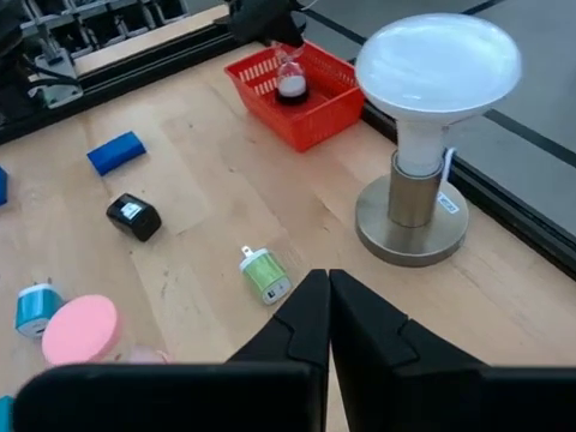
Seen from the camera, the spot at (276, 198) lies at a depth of 15.7 inches.
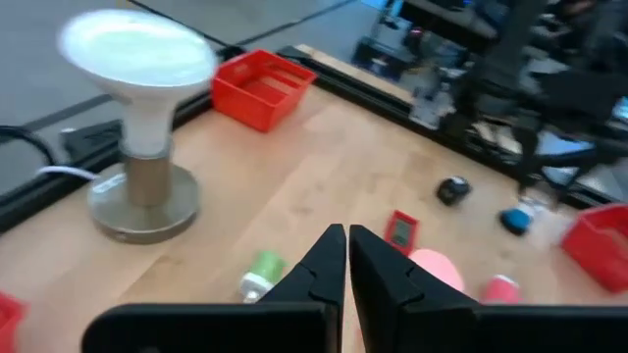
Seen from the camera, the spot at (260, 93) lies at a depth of 21.0 inches.
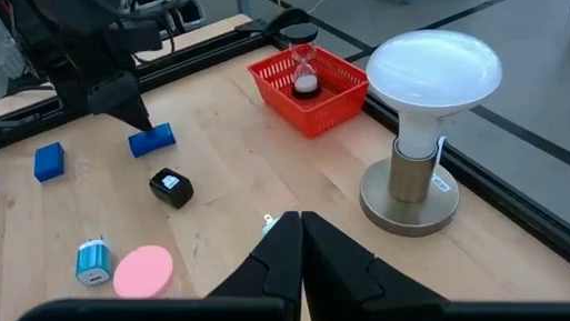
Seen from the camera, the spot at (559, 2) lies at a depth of 96.7 inches.
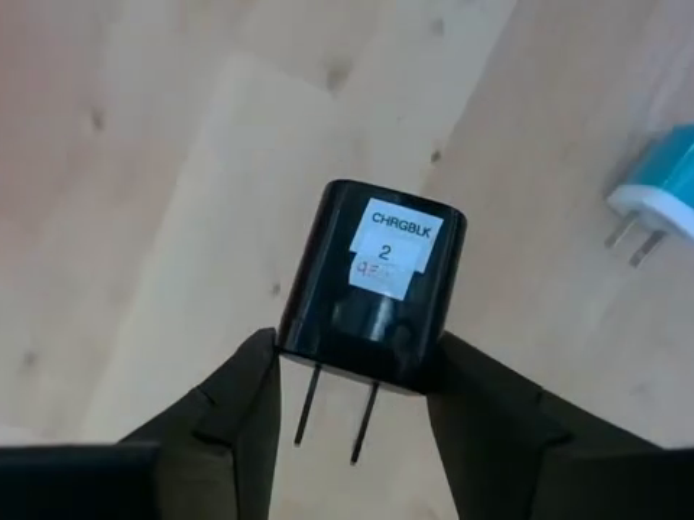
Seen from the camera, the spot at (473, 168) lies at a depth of 7.6 inches.
